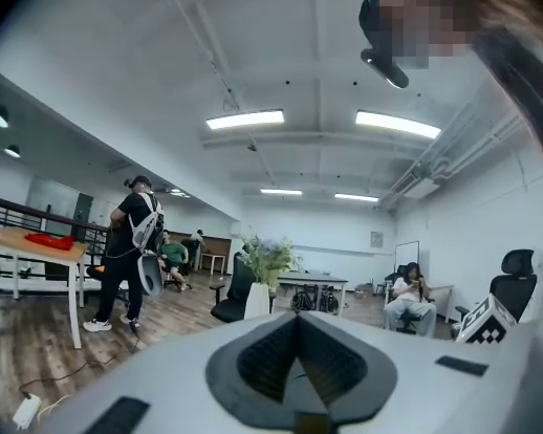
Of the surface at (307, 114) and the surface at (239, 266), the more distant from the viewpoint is the surface at (307, 114).
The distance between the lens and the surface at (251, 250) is 0.5 m.
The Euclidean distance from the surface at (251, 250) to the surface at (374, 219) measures 5.3 m.
